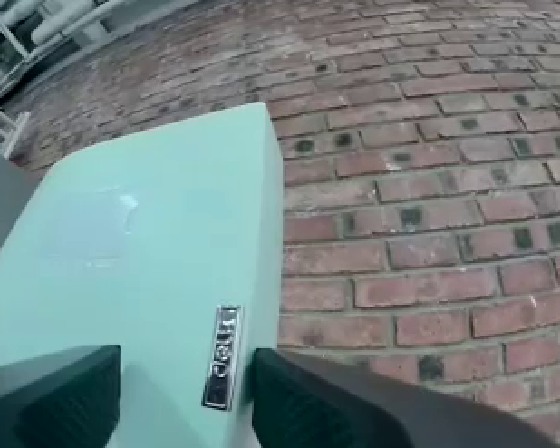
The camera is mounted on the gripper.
What depth does the camera see the folder near (145, 243) at (mm)? Reply in plain English.
The depth is 113mm.

How far does the camera sit from the small metal tag near (223, 356) (mm)? Reply in plain English.
The camera is 93mm from the small metal tag near (223, 356).

Which sits in front relative to the camera, the spot at (325, 100) or the spot at (104, 24)? Reply in plain English.
The spot at (325, 100) sits closer.

Calculate the distance from the spot at (325, 100) to the spot at (406, 51). Answer in mm. Reply in plain English.
roughly 262mm

What's nearer the camera in this picture, the spot at (343, 269) or the spot at (15, 24)? Reply in plain English.
The spot at (343, 269) is nearer the lens.

Camera-to-spot at (366, 227) range (mm)? Reply in plain English.
I'd say 474mm.

